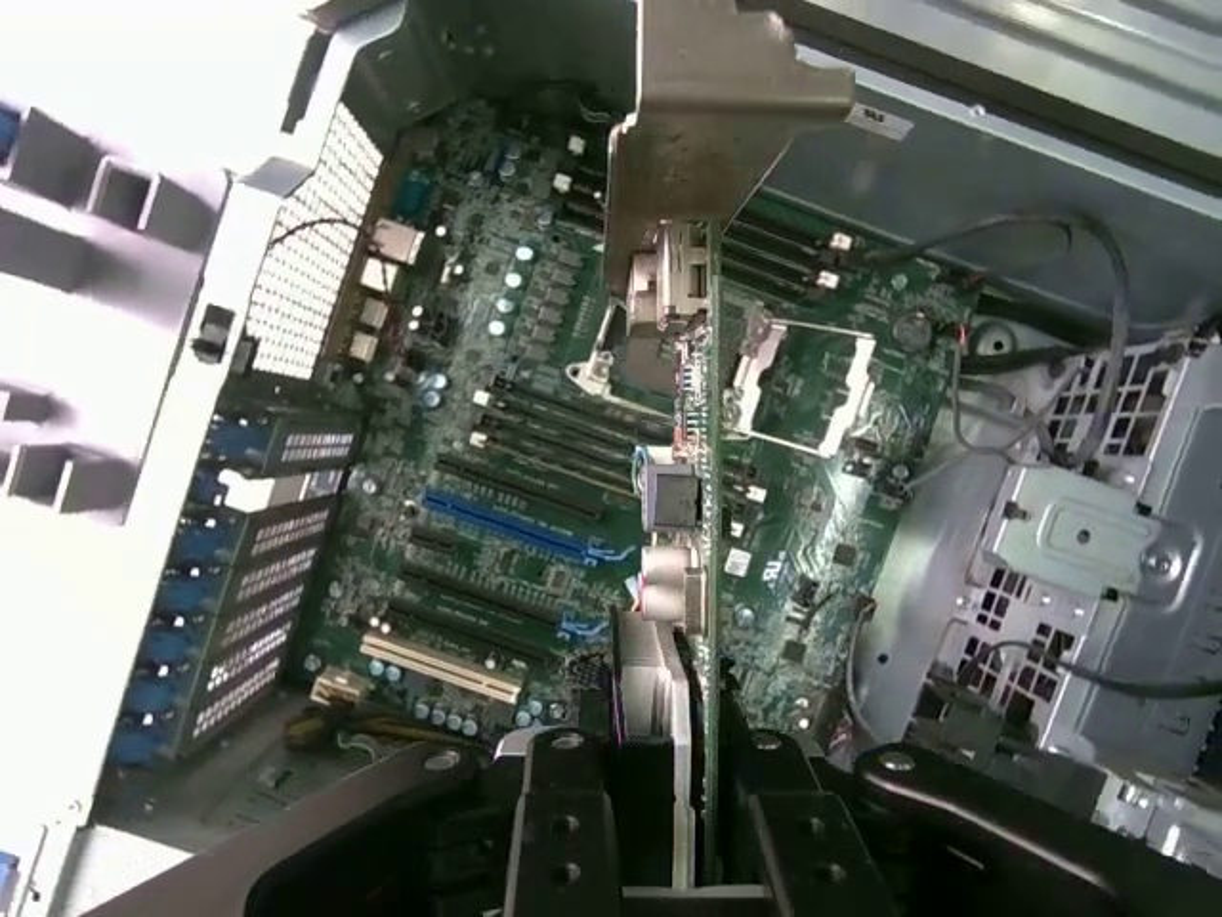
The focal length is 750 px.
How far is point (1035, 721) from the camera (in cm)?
34.3
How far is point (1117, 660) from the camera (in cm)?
33.1
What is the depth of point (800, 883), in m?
0.075
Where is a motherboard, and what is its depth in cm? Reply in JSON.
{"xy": [516, 402], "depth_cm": 39.2}
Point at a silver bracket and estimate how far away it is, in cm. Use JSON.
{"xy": [728, 94], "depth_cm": 8.2}
